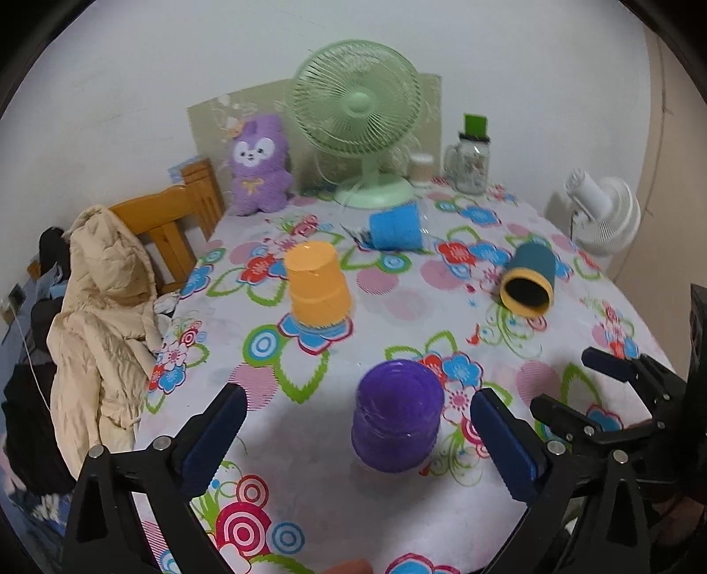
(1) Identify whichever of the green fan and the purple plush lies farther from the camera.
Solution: Farther: the purple plush
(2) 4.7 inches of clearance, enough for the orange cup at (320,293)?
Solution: Yes.
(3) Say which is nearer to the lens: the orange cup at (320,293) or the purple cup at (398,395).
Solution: The purple cup is closer.
